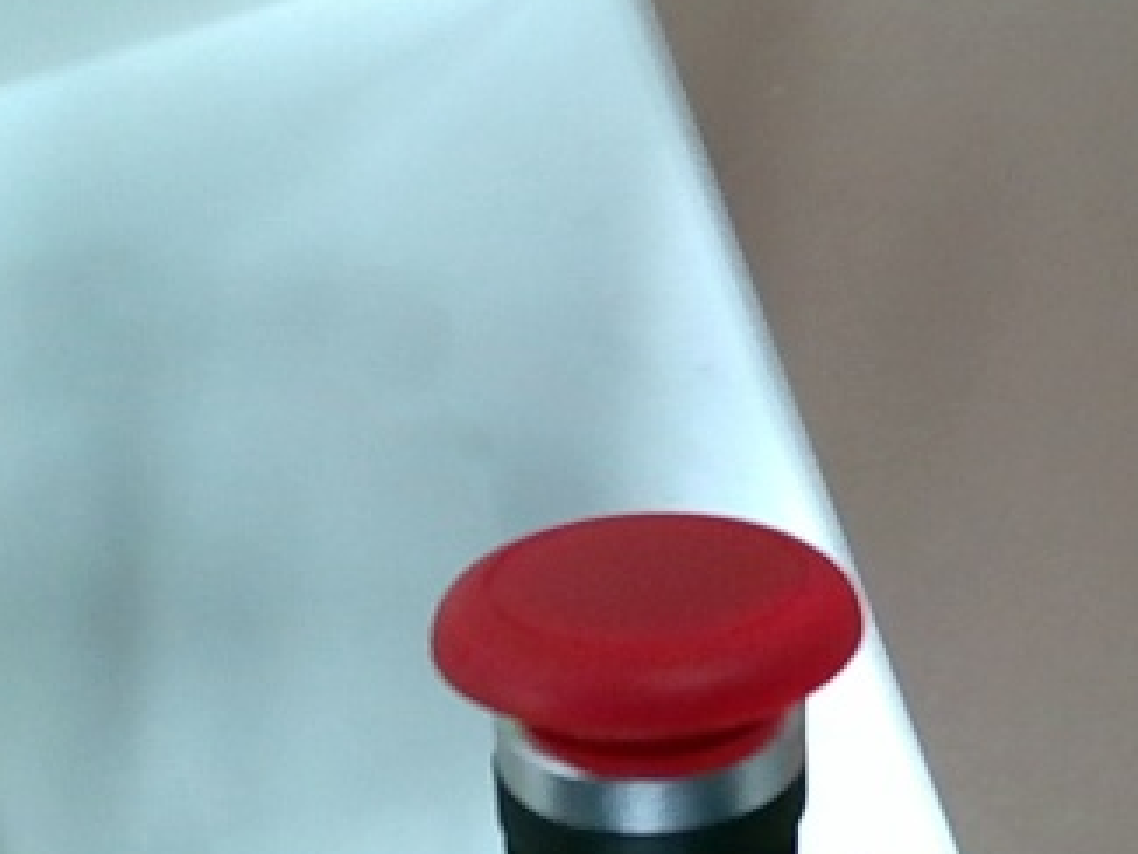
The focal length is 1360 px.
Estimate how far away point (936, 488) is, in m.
0.460
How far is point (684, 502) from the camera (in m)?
0.317
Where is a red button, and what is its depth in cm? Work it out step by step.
Pixel: (649, 642)
Edges: (432, 645), (856, 645)
Span in the image = 856 − 432 = 424 px
Physical span ≈ 3.8 cm
Distance from the camera = focal length × physical span / span in the image = 1360 × 3.8 / 424 = 12.2 cm
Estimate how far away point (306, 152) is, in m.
0.323
